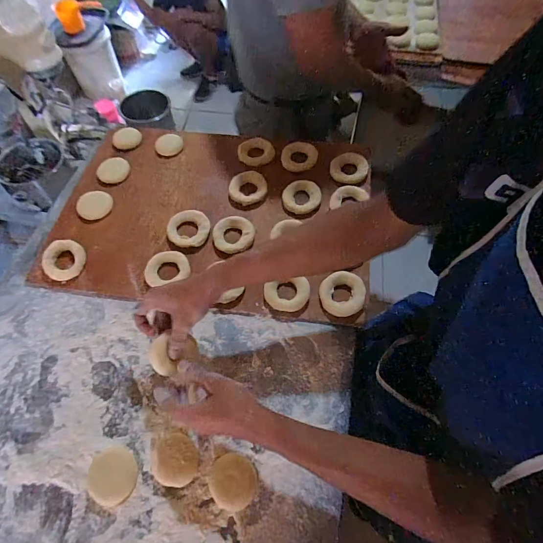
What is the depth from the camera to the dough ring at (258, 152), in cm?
75.1
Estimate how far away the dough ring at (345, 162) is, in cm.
71.2
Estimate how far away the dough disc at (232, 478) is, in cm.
47.2
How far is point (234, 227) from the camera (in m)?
0.642
